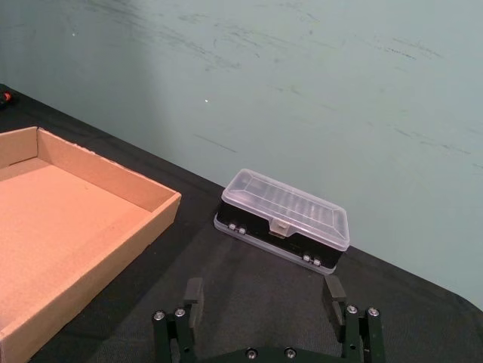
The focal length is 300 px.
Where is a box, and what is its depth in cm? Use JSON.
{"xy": [297, 226], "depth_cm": 33.2}
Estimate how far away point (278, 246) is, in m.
0.349
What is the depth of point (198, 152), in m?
0.763
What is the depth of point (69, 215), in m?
0.302
